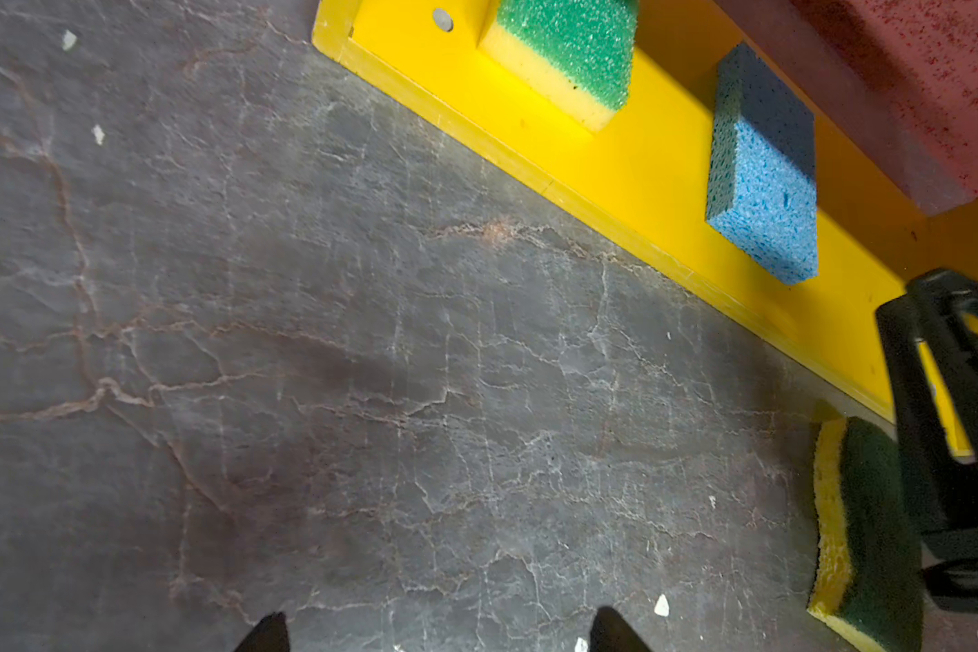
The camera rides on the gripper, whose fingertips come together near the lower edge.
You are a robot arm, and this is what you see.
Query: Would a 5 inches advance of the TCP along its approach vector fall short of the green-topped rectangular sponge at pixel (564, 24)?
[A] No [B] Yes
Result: B
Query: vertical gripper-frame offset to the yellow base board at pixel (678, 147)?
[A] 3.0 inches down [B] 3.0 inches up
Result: B
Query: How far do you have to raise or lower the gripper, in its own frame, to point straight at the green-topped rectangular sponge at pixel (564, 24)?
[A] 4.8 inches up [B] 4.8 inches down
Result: A
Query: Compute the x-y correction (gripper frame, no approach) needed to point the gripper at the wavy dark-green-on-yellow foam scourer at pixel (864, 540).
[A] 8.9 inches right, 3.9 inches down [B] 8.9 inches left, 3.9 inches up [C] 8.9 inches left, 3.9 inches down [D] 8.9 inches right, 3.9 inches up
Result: A
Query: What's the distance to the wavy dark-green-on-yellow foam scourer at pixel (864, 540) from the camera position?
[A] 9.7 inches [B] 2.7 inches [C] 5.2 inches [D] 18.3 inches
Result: A
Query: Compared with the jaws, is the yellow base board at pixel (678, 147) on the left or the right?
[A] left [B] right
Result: B
